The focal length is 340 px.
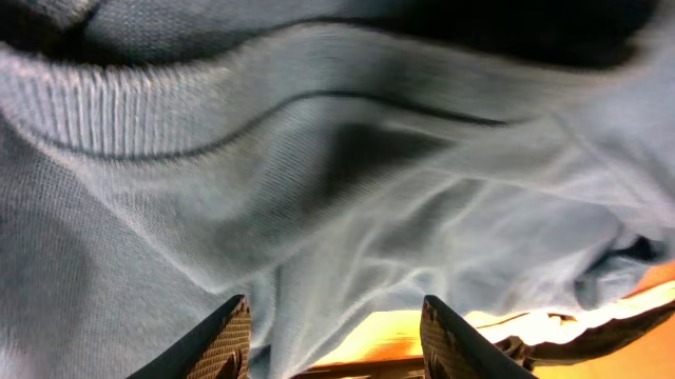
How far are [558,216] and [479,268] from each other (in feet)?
0.233

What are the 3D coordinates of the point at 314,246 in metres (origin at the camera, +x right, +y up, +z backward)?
(-0.011, -0.026, -0.157)

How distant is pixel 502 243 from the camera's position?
0.258 meters

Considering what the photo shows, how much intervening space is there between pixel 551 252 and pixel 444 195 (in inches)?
6.91

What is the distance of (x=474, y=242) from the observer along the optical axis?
243mm

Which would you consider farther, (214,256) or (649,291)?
(649,291)

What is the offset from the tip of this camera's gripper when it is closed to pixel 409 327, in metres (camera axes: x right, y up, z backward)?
(0.089, -0.136, -0.324)

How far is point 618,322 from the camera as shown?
629 mm

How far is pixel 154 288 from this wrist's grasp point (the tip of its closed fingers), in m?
0.088

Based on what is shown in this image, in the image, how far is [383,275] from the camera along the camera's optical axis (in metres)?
0.212

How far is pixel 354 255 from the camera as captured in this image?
18.5cm

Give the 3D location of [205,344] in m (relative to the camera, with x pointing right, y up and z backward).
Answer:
(-0.026, -0.030, -0.066)

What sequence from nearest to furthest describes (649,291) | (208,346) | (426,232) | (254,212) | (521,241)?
(208,346), (254,212), (426,232), (521,241), (649,291)

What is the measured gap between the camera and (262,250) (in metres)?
0.138

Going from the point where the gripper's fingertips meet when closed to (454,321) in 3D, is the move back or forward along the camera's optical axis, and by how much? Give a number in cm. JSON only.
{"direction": "back", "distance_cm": 2.0}

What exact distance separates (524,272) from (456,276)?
0.262 feet

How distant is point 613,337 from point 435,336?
78.8 centimetres

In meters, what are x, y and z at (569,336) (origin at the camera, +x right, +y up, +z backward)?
(0.405, -0.257, -0.594)

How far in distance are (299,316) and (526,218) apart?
0.580ft

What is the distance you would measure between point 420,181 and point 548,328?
0.565 meters

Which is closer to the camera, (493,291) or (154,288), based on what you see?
(154,288)

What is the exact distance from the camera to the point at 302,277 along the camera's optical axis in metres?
0.164

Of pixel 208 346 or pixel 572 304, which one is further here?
pixel 572 304

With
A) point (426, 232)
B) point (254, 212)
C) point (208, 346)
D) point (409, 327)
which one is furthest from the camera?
point (409, 327)

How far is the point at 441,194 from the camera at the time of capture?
0.182m

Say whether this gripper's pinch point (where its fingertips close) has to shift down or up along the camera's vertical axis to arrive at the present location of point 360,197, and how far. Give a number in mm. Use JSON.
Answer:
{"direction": "up", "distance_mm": 31}

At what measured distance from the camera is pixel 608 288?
37.2 centimetres
